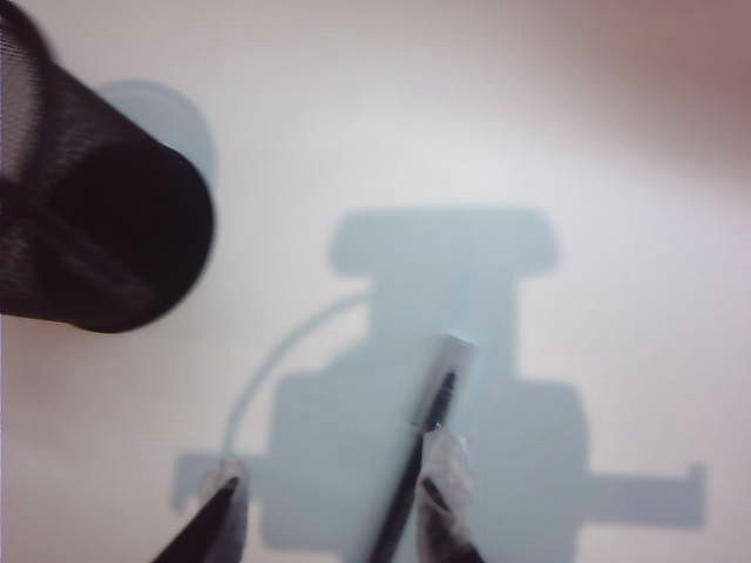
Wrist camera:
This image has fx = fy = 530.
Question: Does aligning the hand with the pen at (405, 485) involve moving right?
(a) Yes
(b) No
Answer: a

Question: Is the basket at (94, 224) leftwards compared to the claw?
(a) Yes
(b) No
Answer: a

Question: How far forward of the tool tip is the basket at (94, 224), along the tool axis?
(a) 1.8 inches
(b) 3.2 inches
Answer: b

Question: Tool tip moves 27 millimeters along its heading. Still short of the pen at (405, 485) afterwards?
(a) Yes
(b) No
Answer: a

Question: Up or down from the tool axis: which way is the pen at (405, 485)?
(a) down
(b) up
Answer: a

